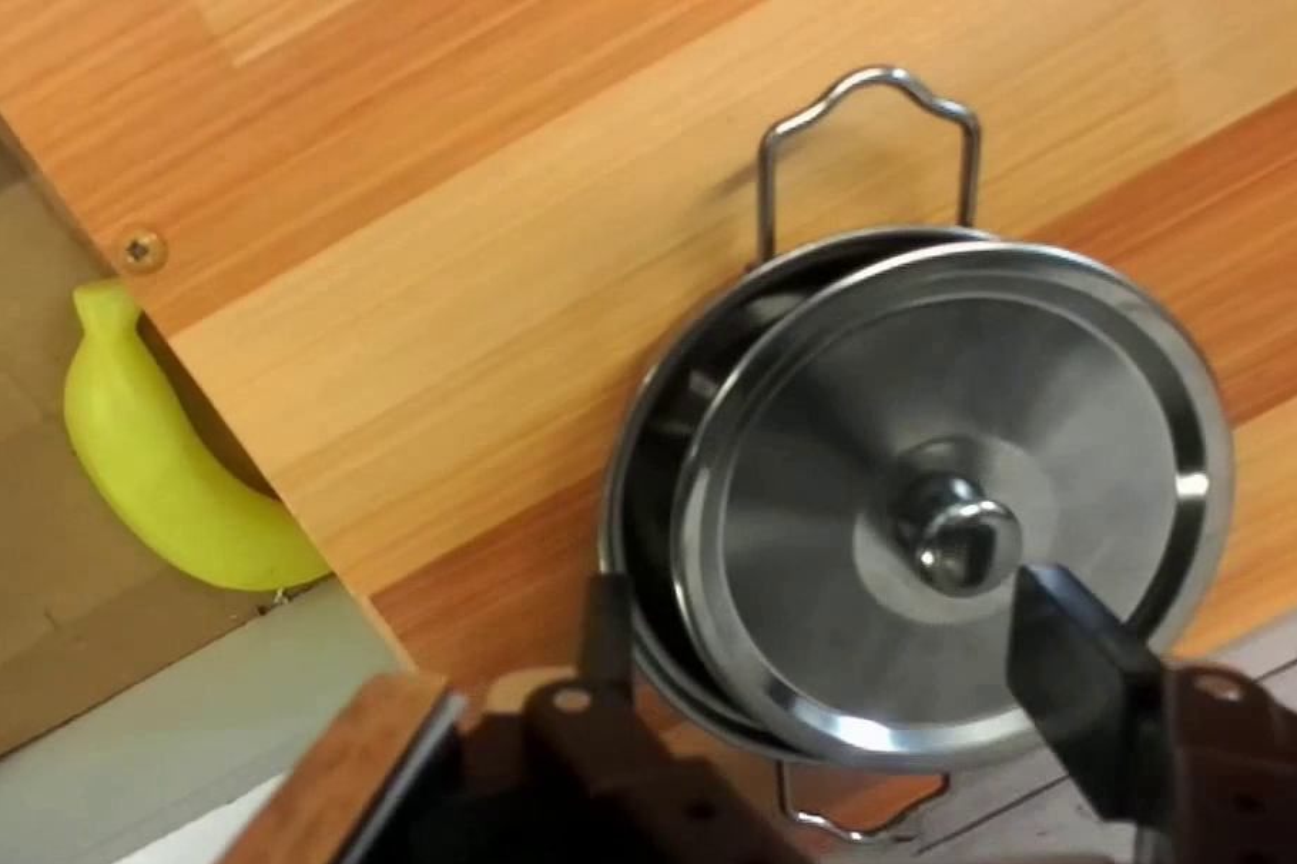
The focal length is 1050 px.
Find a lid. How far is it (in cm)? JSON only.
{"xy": [965, 429], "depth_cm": 17.1}
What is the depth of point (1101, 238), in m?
0.200
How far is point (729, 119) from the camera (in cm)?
18.4
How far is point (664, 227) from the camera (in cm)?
18.9
